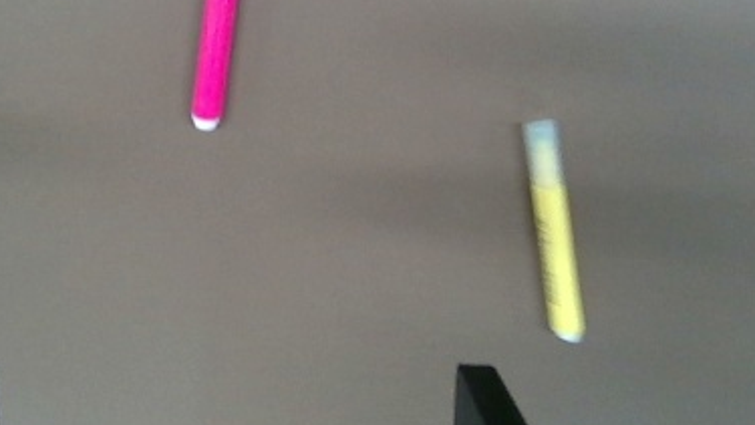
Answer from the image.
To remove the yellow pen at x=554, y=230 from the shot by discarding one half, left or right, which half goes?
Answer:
Right.
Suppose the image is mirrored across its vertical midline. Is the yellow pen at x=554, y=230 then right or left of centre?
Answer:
Left.
